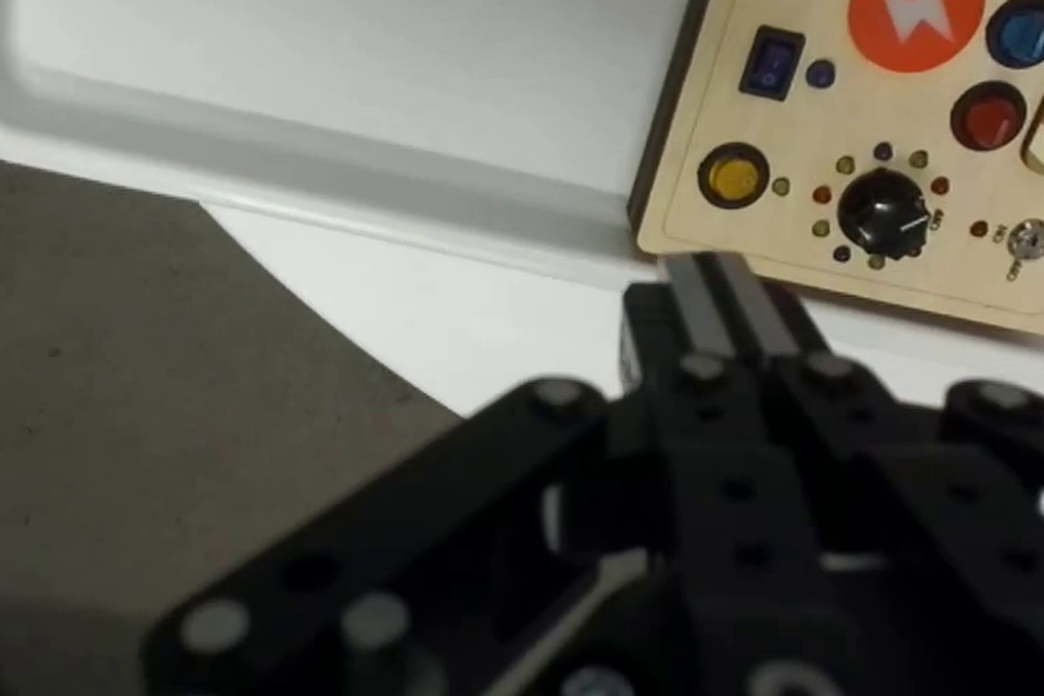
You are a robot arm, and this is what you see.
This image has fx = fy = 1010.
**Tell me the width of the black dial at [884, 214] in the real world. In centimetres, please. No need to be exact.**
Approximately 3 cm.

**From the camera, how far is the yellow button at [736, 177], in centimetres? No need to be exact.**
33 cm, roughly.

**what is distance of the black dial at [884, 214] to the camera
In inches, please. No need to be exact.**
About 13 in.

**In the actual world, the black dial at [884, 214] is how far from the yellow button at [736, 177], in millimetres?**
Around 49 mm, point to point.

